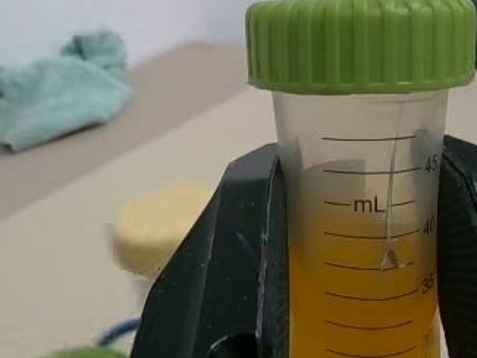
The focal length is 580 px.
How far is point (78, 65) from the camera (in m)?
0.588
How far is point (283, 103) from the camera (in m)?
0.083
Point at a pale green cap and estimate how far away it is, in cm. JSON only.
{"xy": [319, 46], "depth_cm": 7.1}
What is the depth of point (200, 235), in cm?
7.3
